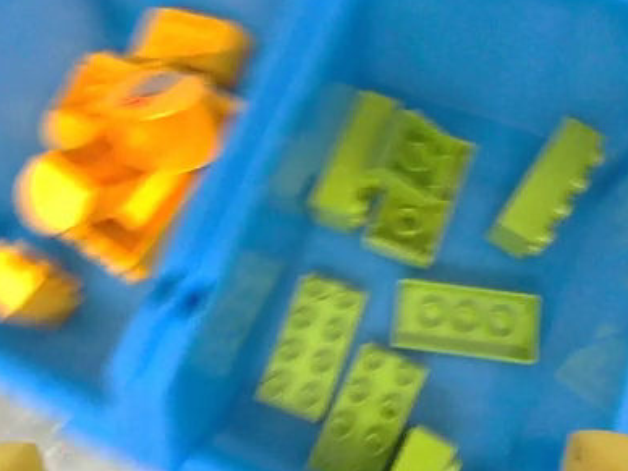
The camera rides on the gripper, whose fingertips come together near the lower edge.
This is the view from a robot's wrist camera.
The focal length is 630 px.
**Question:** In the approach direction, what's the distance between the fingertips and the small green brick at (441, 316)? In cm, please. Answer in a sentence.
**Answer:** In the pointing direction, the distance still to close between the jaws and the small green brick at (441, 316) is 18.2 centimetres.

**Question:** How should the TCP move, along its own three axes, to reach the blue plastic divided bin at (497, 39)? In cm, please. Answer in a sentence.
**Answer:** Measured from the fingertips in the gripper frame, the blue plastic divided bin lies 8.8 centimetres to the right, 2.9 centimetres up and 21.5 centimetres forward.

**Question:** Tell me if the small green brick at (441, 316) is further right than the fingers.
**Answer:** yes

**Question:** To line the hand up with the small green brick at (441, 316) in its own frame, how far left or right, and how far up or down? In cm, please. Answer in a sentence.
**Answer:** Aligning the claw with the small green brick at (441, 316) in the gripper's frame takes 6.8 centimetres to the right and 9.3 centimetres down.

